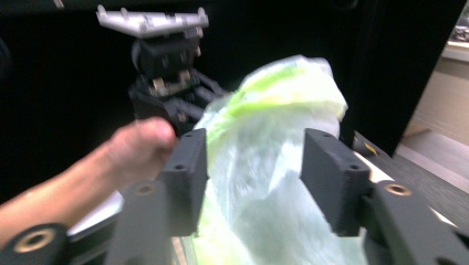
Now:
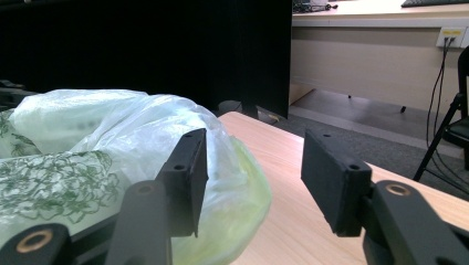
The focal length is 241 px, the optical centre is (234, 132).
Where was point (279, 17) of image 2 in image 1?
[426, 45]
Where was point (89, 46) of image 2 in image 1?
[218, 40]
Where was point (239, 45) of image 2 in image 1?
[360, 65]
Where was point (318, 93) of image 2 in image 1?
[434, 136]
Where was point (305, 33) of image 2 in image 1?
[448, 67]
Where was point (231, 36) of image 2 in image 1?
[353, 53]
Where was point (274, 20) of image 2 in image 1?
[418, 47]
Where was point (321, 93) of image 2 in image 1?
[438, 137]
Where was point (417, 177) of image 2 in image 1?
out of view
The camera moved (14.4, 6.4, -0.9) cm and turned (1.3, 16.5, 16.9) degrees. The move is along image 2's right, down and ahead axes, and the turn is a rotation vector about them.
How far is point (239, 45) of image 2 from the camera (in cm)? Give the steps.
In image 1: (360, 65)
Lens distortion: small
With the camera's turn undone = (360, 65) rotated by (-1.3, -16.5, -16.9) degrees = (261, 55)
Disparity in x = 261 - 239 = 22 px
Pixels from centre = 261 - 234 = 27 px
Depth = (focal length × move right - pixels from centre × move ahead) / disparity = (241 × 14.4 - 27 × (-0.9)) / 22 = (3470.4 - (-24.3)) / 22 = 3494.7 / 22 = 158.8 cm
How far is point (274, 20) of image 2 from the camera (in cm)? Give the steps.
In image 1: (418, 47)
Lens distortion: small
With the camera's turn undone = (418, 47) rotated by (-1.3, -16.5, -16.9) degrees = (300, 31)
Disparity in x = 300 - 274 = 26 px
Pixels from centre = 300 - 234 = 66 px
Depth = (focal length × move right - pixels from centre × move ahead) / disparity = (241 × 14.4 - 66 × (-0.9)) / 26 = (3470.4 - (-59.4)) / 26 = 3529.8 / 26 = 135.8 cm
